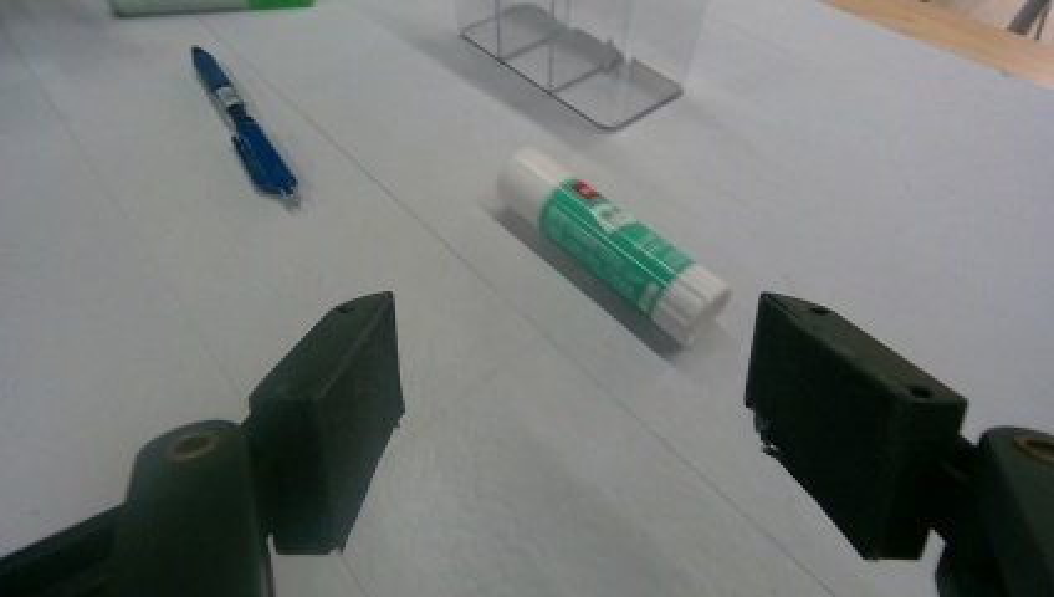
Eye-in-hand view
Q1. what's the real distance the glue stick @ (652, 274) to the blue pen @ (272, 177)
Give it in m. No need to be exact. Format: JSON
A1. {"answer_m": 0.17}

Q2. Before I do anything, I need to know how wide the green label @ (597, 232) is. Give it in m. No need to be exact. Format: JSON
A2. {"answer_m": 0.02}

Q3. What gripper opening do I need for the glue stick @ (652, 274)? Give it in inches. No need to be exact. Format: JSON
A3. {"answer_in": 1}

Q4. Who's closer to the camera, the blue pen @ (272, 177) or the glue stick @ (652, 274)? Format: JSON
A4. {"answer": "glue stick"}

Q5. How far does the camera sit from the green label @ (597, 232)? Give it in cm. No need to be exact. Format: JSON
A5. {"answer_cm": 19}

